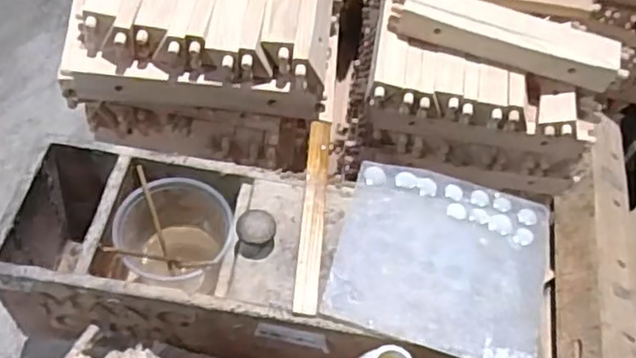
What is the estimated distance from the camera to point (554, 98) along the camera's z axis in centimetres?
77.5

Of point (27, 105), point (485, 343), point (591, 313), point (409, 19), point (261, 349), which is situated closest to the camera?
point (485, 343)

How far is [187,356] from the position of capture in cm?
67.9

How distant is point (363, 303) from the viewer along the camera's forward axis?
58.7cm

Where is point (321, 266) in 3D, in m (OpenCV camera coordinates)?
(0.003, 0.083, 0.611)

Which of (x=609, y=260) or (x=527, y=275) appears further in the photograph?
(x=609, y=260)

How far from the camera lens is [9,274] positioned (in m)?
0.586

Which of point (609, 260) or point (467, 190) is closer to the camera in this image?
point (467, 190)

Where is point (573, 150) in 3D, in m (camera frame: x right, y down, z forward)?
(0.311, -0.035, 0.790)

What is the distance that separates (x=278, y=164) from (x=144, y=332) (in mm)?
272

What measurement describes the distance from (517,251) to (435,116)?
20.6 cm

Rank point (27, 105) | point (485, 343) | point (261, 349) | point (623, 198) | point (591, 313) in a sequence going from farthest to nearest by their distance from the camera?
point (27, 105) > point (623, 198) > point (591, 313) > point (261, 349) > point (485, 343)

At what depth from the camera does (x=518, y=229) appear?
2.167 ft

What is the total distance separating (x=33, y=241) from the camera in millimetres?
669

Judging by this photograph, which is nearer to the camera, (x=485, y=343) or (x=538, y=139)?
(x=485, y=343)

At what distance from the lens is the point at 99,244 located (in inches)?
23.78

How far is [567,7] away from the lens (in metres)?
0.834

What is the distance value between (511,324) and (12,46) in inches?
61.05

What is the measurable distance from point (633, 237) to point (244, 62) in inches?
41.86

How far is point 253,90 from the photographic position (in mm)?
695

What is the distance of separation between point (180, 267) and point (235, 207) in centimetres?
10.1

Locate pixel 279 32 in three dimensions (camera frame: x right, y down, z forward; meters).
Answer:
(-0.040, -0.154, 0.679)

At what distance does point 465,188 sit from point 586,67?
0.218m
